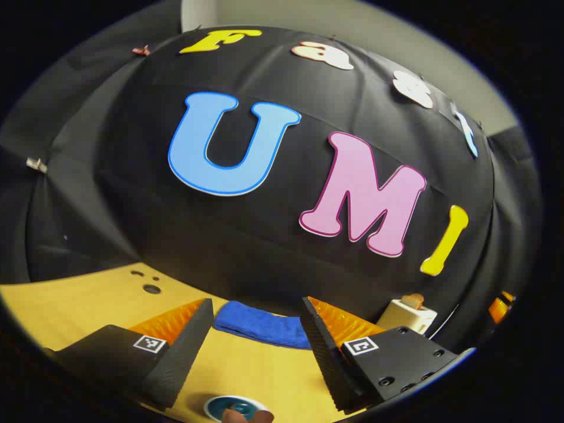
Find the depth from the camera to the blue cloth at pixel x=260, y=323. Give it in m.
0.421
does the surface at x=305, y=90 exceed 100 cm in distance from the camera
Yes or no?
No
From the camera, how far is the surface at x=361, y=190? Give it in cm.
50.7
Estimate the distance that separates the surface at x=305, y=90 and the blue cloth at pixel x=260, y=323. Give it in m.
0.788
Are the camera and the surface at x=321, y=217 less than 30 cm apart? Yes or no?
No
